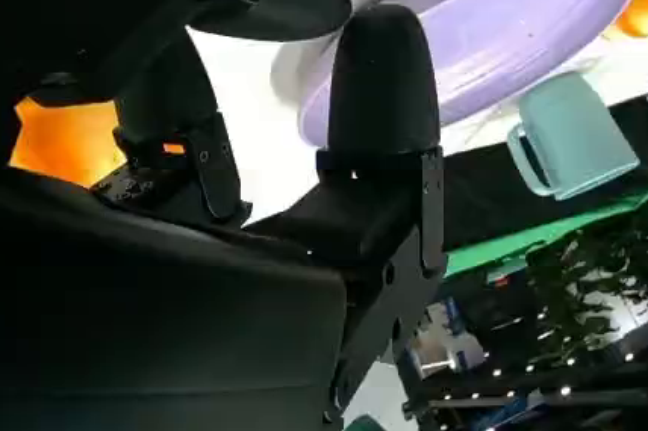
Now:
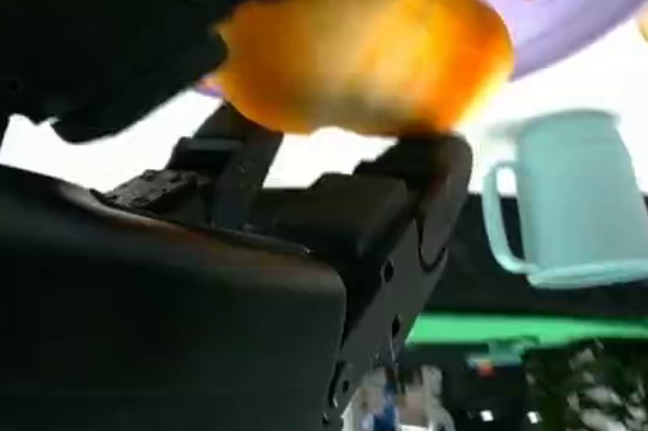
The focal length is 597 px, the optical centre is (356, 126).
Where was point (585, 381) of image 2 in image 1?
[578, 268]
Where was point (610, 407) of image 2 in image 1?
[605, 283]
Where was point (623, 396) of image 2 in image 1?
[613, 271]
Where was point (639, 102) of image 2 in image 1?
[595, 58]
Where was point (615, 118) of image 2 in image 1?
[581, 72]
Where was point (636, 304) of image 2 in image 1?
[614, 190]
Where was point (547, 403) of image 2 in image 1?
[550, 297]
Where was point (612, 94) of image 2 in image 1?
[577, 59]
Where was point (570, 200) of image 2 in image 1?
[569, 138]
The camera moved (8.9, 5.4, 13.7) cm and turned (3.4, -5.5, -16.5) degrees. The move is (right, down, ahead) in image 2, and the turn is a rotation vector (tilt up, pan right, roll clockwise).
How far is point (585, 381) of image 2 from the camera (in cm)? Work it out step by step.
In image 1: (578, 268)
Lens distortion: small
Without the rotation = (578, 268) rotated by (-3.4, 5.5, 16.5) degrees = (592, 381)
Disparity in x = 592 - 585 = 7 px, too small to triangulate
Depth ≈ 366.9 cm
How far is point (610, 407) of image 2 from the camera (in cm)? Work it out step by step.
In image 1: (605, 283)
Lens distortion: small
Without the rotation = (605, 283) rotated by (-3.4, 5.5, 16.5) degrees = (616, 406)
Disparity in x = 616 - 610 = 6 px, too small to triangulate
Depth ≈ 364.0 cm
